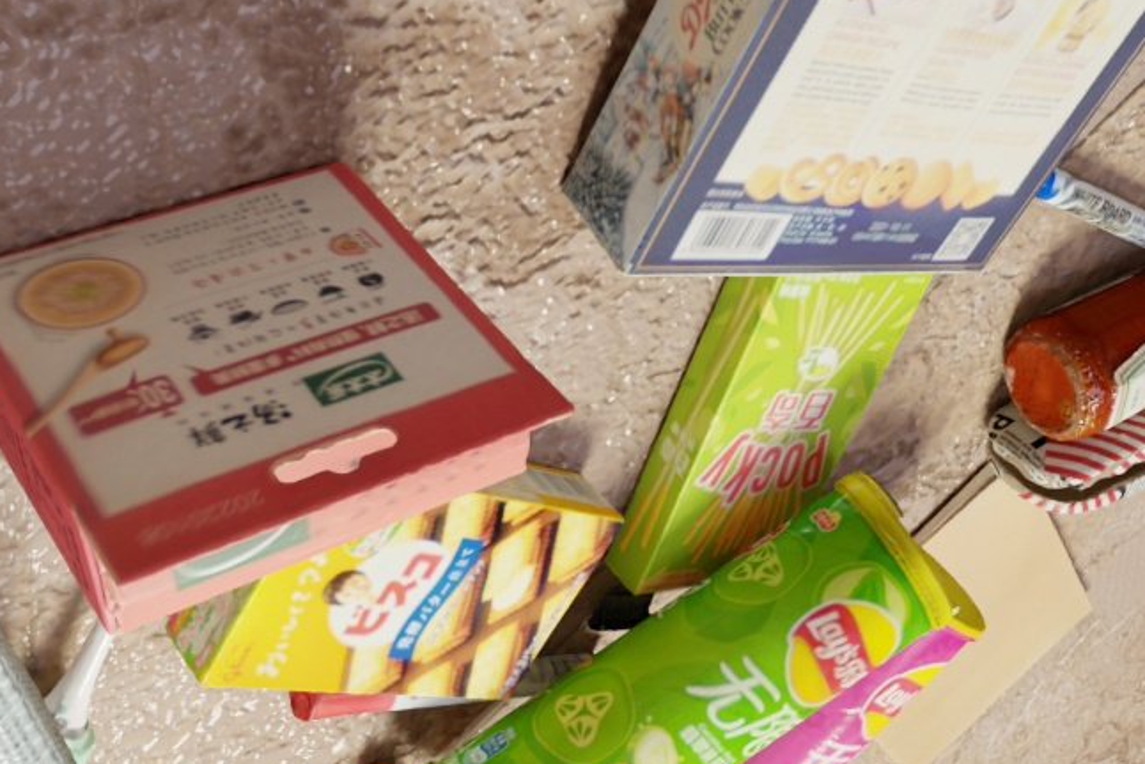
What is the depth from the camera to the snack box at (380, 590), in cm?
55.6
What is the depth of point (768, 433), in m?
0.625
